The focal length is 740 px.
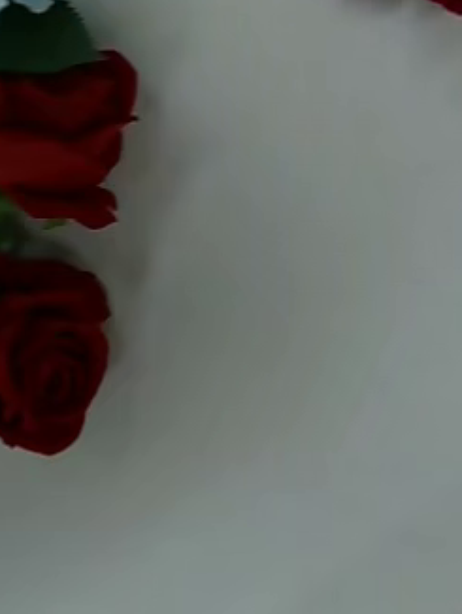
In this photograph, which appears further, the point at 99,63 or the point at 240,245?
the point at 240,245

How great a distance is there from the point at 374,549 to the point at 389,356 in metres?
0.09

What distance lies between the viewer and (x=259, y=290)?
32.1cm

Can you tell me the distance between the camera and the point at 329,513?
33.9 cm

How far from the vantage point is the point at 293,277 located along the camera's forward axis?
31.5cm

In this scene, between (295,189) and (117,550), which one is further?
(117,550)

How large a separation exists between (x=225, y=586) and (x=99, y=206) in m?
0.19

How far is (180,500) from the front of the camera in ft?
1.18

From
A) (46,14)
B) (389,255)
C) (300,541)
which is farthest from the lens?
(300,541)

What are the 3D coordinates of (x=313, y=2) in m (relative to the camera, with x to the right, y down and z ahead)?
(0.033, -0.119, 0.283)

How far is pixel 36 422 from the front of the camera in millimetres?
305

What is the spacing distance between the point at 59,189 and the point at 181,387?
0.11 m

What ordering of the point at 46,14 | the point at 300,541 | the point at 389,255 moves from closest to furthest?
the point at 46,14 < the point at 389,255 < the point at 300,541

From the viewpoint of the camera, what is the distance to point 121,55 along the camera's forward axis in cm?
29.0

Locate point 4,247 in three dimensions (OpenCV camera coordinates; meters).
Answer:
(-0.109, -0.029, 0.348)

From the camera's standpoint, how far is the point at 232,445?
0.34 m

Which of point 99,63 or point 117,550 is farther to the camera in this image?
point 117,550

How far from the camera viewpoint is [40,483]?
0.38 metres

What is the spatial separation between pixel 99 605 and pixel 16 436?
0.423 feet

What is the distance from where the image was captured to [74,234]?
0.34 metres

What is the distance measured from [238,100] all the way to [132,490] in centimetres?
19.1

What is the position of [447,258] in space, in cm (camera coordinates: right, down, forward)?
(8.2, -1.9, 29.6)

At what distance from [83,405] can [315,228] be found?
12.2cm
